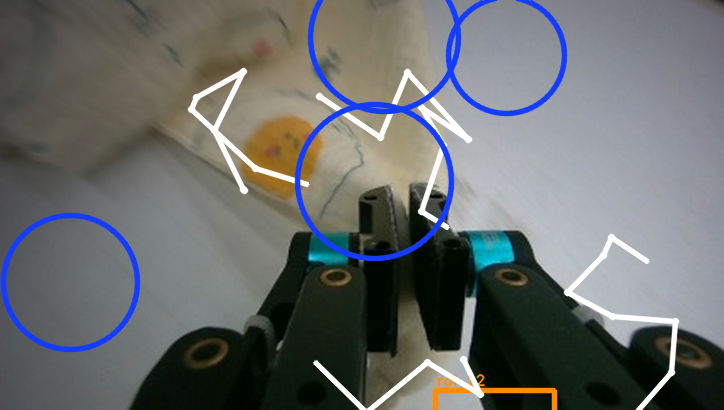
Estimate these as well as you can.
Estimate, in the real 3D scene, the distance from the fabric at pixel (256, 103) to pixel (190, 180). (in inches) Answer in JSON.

{"answer_in": 1.9}

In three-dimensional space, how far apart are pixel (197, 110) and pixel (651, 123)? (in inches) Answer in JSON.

{"answer_in": 9.9}

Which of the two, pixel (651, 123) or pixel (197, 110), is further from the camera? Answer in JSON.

{"answer": "pixel (651, 123)"}

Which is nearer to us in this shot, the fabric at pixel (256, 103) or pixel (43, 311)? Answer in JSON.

{"answer": "pixel (43, 311)"}

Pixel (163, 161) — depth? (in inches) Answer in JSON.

{"answer_in": 6.7}

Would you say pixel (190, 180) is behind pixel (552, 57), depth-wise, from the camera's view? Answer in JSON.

{"answer": false}

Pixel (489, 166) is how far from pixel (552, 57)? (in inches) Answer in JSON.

{"answer_in": 4.4}

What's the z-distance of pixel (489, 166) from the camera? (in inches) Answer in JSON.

{"answer_in": 7.4}

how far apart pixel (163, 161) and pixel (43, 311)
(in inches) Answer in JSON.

{"answer_in": 2.9}

